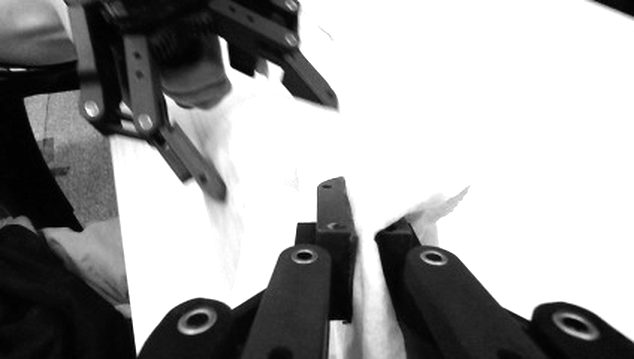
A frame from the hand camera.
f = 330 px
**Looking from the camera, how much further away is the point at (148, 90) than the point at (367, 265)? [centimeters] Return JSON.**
{"estimate_cm": 6.9}

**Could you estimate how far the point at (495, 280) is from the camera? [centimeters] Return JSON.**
{"estimate_cm": 20.5}

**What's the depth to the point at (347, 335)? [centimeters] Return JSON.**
{"estimate_cm": 7.9}

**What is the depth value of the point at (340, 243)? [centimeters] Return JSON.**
{"estimate_cm": 7.4}

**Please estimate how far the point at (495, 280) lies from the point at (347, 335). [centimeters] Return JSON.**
{"estimate_cm": 16.7}

